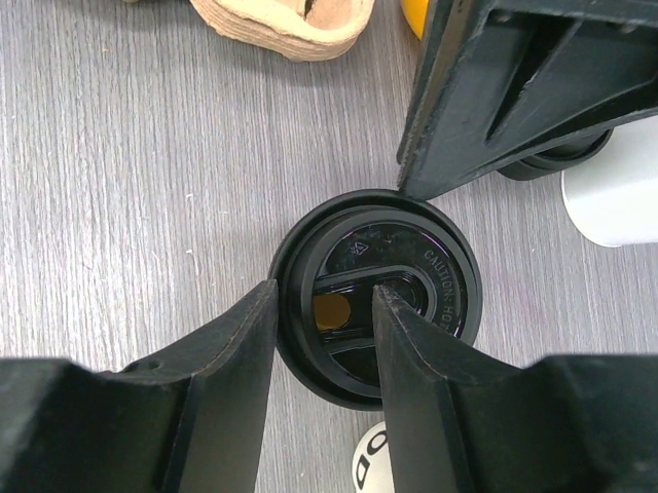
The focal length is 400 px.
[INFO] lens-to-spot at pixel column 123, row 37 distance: 24 cm
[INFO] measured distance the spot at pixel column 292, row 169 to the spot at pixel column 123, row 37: 13 cm
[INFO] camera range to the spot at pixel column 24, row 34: 23 cm
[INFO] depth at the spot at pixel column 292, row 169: 27 cm
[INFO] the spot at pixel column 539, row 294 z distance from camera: 32 cm
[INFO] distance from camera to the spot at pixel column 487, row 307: 31 cm
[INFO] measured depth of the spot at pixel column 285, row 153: 27 cm
